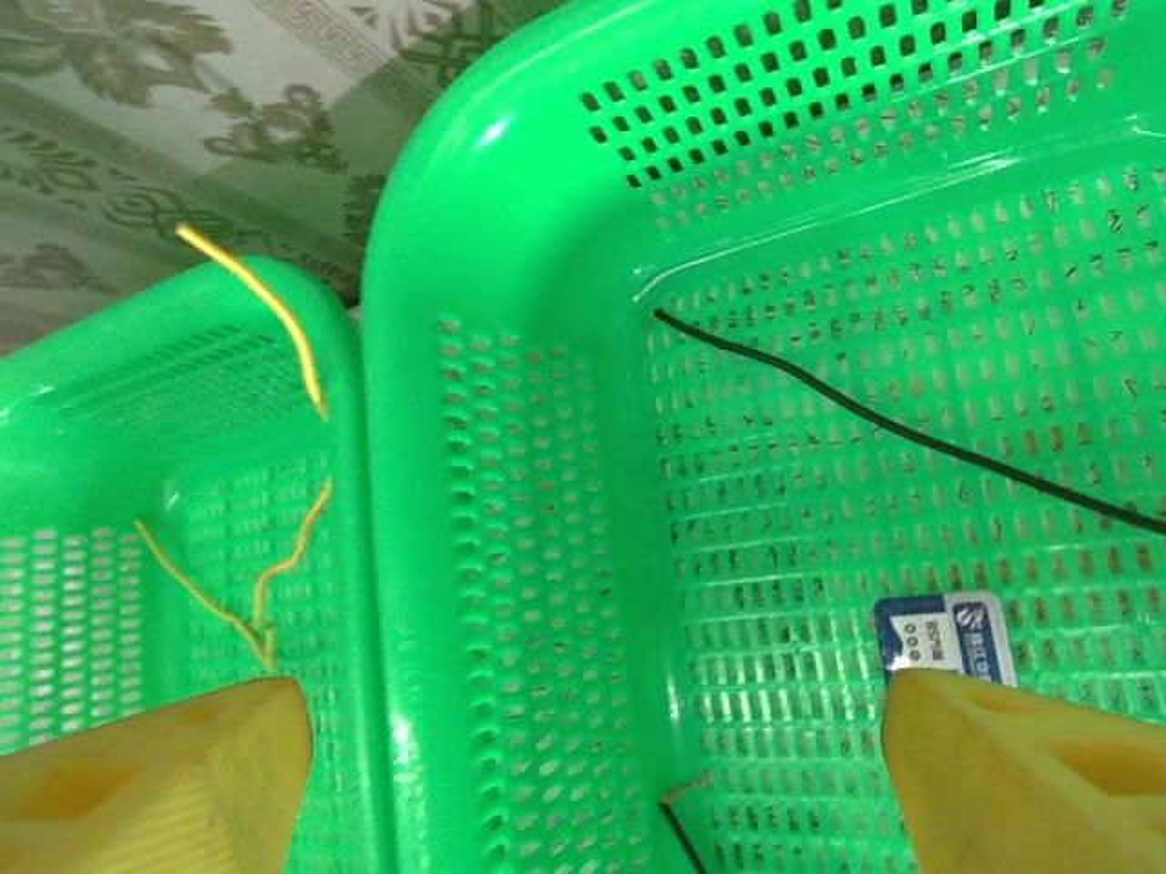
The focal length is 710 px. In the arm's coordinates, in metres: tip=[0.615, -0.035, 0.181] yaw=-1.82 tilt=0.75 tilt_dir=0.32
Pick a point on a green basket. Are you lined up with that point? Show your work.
Green basket: at (642, 541)
Going straight down, the gripper lands at: (807, 616)
Offset right in the picture: about -0.054 m
Offset up in the picture: about 0.025 m
Picture right, in the arm's axes = (cos(yaw), sin(yaw)) = (cos(-1.82), sin(-1.82)) = (-0.247, -0.969)
Picture up, in the arm's axes = (-sin(yaw), cos(yaw)) = (0.969, -0.247)
Move = offset right * picture right + offset up * picture up = -0.054 * (-0.247, -0.969) + 0.025 * (0.969, -0.247) = (0.038, 0.046) m
Goal = tip + move = (0.615, -0.035) + (0.038, 0.046) = (0.653, 0.011) m
Length of the move = sqrt(0.038^2 + 0.046^2) = 0.060 m
Lined up (within 0.02 m)? 0.060 >= 0.02, so no
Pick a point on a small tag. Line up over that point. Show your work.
Small tag: at (950, 632)
Going straight down, the gripper lands at: (807, 616)
Offset right in the picture: about 0.041 m
Offset up in the picture: about -0.005 m
Picture right, in the arm's axes = (cos(yaw), sin(yaw)) = (cos(-1.82), sin(-1.82)) = (-0.247, -0.969)
Picture up, in the arm's axes = (-sin(yaw), cos(yaw)) = (0.969, -0.247)
Move = offset right * picture right + offset up * picture up = 0.041 * (-0.247, -0.969) + (-0.005) * (0.969, -0.247) = (-0.015, -0.038) m
Goal = tip + move = (0.615, -0.035) + (-0.015, -0.038) = (0.600, -0.073) m
Length of the move = sqrt((-0.015)^2 + (-0.038)^2) = 0.041 m
Lined up to begin with (within 0.02 m)? 0.041 >= 0.02, so no
